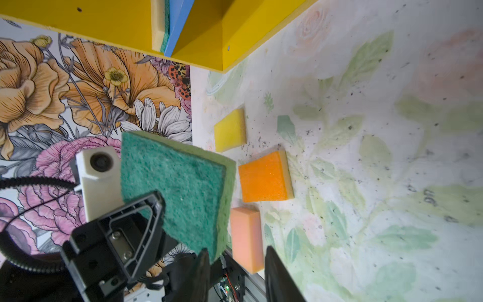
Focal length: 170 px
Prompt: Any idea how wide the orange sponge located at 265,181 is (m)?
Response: 0.066 meters, roughly.

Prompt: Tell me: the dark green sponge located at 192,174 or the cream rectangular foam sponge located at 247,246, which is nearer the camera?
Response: The dark green sponge is closest.

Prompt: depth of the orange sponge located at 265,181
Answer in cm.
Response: The orange sponge located at 265,181 sits about 27.7 centimeters away.

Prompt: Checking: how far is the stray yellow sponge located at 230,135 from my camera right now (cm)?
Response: Maybe 37.3 centimeters.

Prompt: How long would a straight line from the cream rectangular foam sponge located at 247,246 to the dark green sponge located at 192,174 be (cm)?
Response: Somewhere around 24.5 centimeters.

